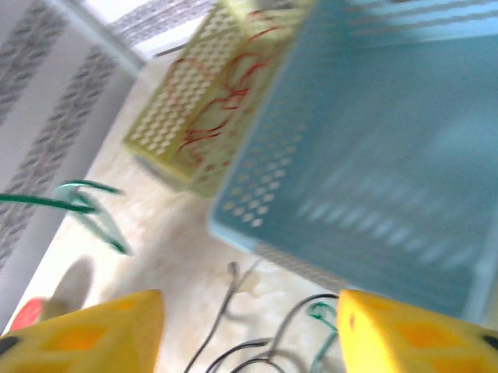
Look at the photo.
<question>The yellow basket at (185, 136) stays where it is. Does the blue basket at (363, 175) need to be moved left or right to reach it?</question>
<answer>left</answer>
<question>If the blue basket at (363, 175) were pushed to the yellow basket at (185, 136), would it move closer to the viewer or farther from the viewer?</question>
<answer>farther</answer>
